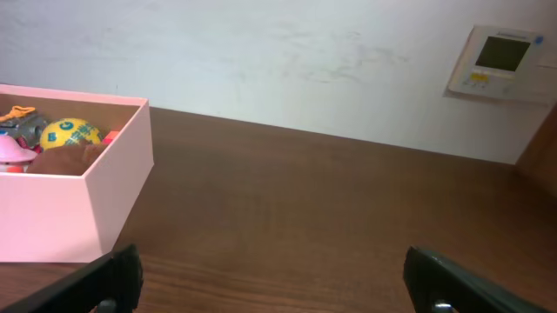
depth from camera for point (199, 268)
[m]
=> 0.283 m.
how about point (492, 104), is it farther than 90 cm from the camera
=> No.
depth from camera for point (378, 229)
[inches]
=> 14.8 in.
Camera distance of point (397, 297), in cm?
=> 28.8 cm.
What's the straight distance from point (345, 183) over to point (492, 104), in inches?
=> 15.4 in.
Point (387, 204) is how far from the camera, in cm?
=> 43.0 cm.
